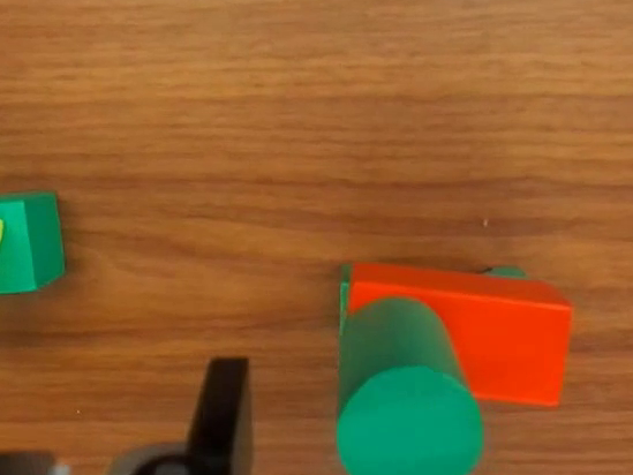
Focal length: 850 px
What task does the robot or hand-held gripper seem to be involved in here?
Handling or stacking toy blocks
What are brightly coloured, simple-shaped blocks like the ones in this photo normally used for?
Building and stacking play
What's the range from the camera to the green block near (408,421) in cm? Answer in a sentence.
The green block near (408,421) sits about 17.3 centimetres away.
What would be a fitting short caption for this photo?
Colourful blocks on a wooden surface
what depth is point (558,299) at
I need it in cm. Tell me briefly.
Around 23.5 centimetres.
